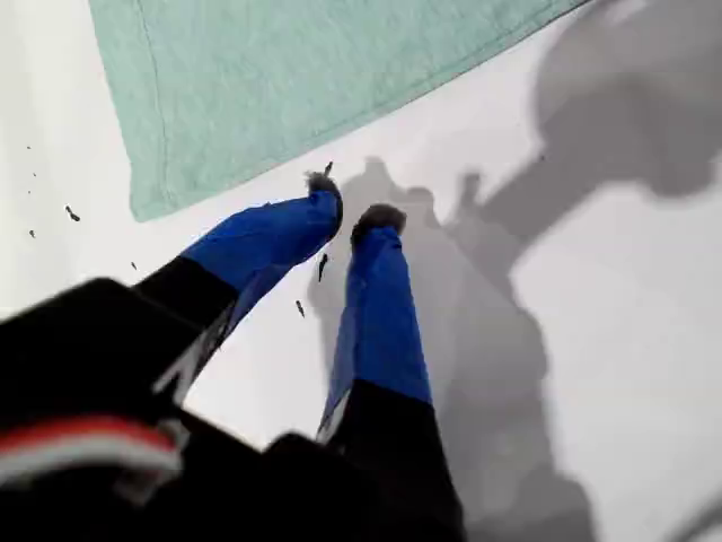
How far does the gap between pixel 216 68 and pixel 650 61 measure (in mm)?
153

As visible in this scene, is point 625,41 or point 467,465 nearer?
point 625,41

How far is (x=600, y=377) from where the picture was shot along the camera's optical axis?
0.169 meters

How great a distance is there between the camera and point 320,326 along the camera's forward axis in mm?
222

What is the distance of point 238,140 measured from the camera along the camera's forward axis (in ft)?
0.726

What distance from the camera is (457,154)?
180 millimetres

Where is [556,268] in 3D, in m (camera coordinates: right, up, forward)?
(0.061, 0.001, 0.170)

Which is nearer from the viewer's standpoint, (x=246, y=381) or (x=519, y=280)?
(x=519, y=280)

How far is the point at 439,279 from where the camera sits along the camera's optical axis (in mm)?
189

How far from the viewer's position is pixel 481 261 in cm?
18.1

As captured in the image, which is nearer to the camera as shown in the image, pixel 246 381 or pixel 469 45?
pixel 469 45

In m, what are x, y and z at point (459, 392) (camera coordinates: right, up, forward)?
(0.035, -0.042, 0.192)

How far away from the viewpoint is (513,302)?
0.583ft

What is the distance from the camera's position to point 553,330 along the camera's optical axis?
0.173 m

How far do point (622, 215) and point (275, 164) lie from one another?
123 mm

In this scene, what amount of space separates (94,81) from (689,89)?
248 mm

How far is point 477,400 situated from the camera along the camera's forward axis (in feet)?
0.620

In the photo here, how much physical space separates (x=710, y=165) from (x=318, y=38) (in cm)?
12.9

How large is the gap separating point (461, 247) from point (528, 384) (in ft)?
0.161

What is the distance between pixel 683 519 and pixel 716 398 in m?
0.039

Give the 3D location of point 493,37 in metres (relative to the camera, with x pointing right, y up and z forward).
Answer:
(0.041, 0.070, 0.167)
